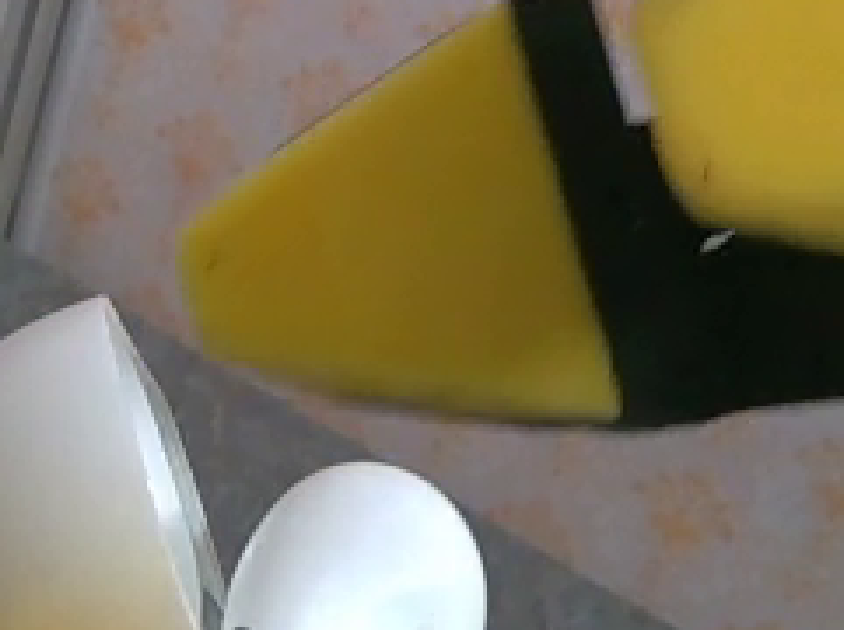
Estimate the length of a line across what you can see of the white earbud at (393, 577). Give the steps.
True span ≈ 1.4 cm
Endpoints: (232, 577), (485, 577)
Apparent span = 485 - 232 = 253 px
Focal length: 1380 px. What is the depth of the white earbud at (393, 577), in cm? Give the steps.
Depth = focal length × true span / apparent span = 1380 × 1.4 / 253 = 7.6 cm
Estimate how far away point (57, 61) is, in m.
0.873
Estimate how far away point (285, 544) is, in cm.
7.7
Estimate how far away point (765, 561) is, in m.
0.738
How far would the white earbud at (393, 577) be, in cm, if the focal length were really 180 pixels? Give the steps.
Depth = focal length × true span / apparent span = 180 × 1.4 / 253 = 1.0 cm
